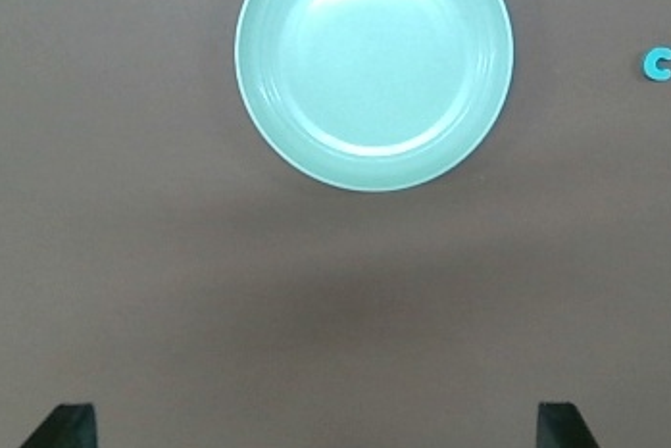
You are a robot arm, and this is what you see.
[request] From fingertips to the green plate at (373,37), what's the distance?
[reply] I'd put it at 40.7 centimeters.
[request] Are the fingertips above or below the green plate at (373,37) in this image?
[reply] The fingertips appear below the green plate at (373,37) in the image.
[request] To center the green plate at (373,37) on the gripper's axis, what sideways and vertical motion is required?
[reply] Shift 1.6 centimeters to the right and 10.1 centimeters up.
